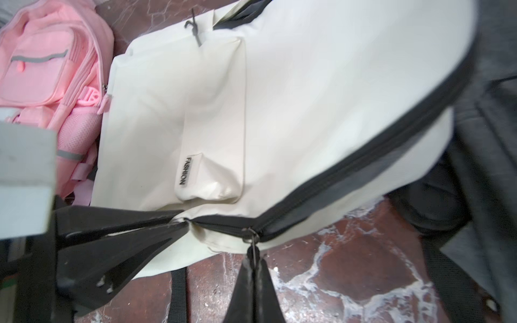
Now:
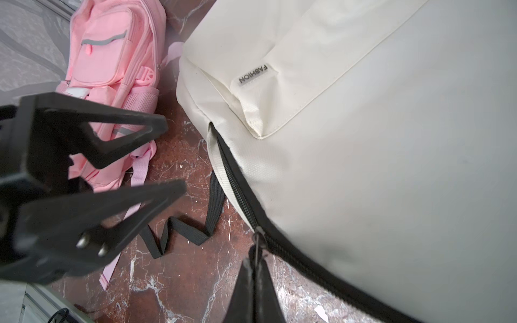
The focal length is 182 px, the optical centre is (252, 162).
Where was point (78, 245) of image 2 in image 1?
moved
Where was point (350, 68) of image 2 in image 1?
[270, 95]
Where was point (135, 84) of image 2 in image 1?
[77, 104]
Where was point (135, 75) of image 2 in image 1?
[77, 95]
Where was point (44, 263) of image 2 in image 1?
moved
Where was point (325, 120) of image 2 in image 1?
[252, 137]
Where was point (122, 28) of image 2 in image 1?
[62, 47]
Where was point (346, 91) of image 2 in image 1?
[267, 114]
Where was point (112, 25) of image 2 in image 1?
[51, 43]
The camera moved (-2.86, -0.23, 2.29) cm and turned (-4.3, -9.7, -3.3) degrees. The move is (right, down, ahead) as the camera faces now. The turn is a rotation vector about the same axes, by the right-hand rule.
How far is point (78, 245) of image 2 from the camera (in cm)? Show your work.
In image 1: it moved, so can't triangulate
Depth ≈ 10.2 cm
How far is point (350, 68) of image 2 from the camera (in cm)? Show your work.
In image 1: (270, 95)
Lens distortion: small, but non-square pixels can throw off triangulation
Depth ≈ 14.9 cm
